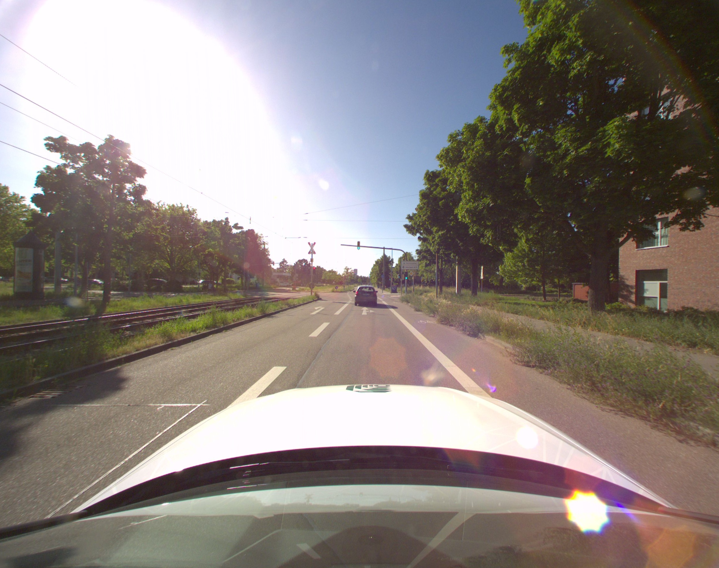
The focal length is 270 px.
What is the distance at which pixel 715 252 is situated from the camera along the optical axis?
1703 cm

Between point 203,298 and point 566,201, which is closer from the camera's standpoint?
point 566,201

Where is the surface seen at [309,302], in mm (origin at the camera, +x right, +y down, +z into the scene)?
(-4510, 1608, 22279)

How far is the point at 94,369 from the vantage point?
4688mm

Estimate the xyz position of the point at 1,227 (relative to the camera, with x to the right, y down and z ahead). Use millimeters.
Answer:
(-50046, -7476, 37107)

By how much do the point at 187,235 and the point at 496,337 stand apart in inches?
1870

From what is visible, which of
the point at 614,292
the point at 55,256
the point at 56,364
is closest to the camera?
the point at 56,364

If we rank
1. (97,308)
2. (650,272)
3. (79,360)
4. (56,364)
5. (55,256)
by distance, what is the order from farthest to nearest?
1. (55,256)
2. (650,272)
3. (97,308)
4. (79,360)
5. (56,364)

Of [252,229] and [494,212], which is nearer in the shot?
[494,212]

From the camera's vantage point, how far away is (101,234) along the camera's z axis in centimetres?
1474

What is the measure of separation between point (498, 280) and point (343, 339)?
68.6 meters

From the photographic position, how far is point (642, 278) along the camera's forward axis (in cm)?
2144

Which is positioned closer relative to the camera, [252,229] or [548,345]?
[548,345]

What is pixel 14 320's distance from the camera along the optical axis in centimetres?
1015

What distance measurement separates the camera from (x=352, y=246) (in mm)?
28541

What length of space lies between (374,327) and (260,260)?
192ft

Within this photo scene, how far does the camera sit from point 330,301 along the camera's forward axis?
24445 millimetres

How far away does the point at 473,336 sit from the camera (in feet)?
26.0

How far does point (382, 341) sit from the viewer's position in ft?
23.7

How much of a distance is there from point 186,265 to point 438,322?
50456mm

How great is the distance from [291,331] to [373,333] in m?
2.72

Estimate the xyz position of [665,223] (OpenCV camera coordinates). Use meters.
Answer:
(13.30, -2.56, 11.91)

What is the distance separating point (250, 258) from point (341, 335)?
5805cm
